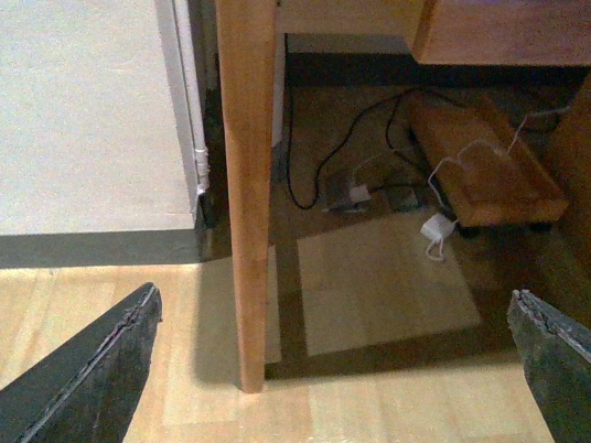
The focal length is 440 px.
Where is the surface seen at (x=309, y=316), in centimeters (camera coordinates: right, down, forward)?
(2.7, 18.4, 85.6)

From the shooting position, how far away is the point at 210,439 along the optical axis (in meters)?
0.70

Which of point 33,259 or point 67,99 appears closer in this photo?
point 67,99

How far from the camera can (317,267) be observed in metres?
0.94

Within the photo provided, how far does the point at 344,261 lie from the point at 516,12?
716 millimetres

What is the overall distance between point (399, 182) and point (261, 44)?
2.820 ft

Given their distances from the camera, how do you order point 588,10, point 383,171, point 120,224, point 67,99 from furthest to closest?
point 383,171 → point 120,224 → point 67,99 → point 588,10

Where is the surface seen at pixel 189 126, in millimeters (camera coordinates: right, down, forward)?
(-180, -162, 742)

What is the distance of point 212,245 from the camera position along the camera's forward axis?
3.196 feet

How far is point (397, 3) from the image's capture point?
0.30 m

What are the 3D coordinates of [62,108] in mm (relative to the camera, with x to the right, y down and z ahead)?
(-342, -166, 637)

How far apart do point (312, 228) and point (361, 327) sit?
10.56 inches

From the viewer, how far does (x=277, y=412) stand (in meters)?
0.73

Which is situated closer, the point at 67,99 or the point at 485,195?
the point at 67,99

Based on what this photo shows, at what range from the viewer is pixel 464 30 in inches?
10.55

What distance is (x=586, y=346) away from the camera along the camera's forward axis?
0.263 feet

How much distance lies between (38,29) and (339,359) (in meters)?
0.68

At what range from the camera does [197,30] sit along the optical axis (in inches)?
26.75

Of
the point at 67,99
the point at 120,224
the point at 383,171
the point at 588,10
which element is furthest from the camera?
the point at 383,171

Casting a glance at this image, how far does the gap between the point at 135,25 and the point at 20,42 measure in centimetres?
14.7

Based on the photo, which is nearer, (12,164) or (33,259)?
(12,164)

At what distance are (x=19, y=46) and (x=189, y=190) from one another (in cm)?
33.3

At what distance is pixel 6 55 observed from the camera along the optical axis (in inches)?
22.42
